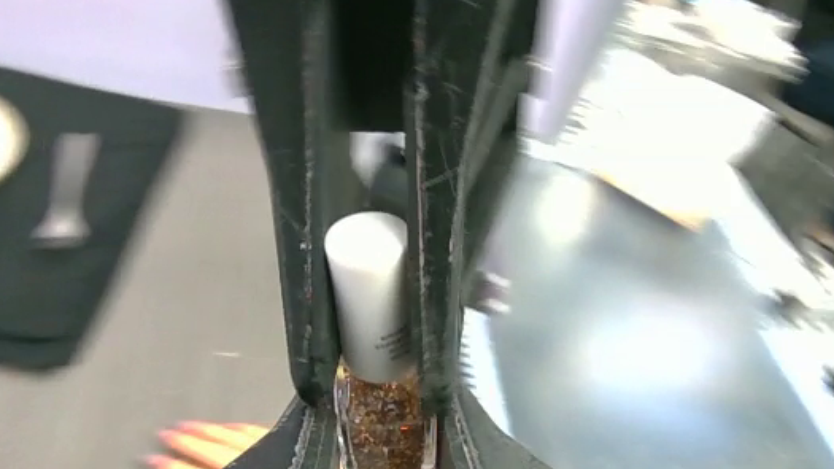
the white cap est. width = 1.2 centimetres
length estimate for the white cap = 3.2 centimetres
